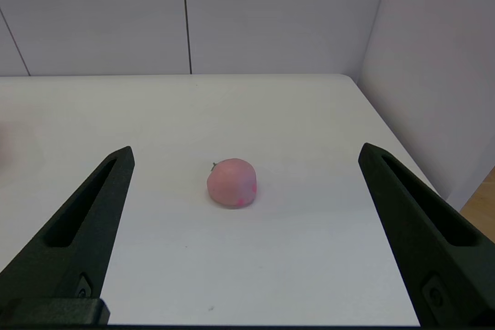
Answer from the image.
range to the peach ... 0.34 metres.
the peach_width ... 0.06 metres.
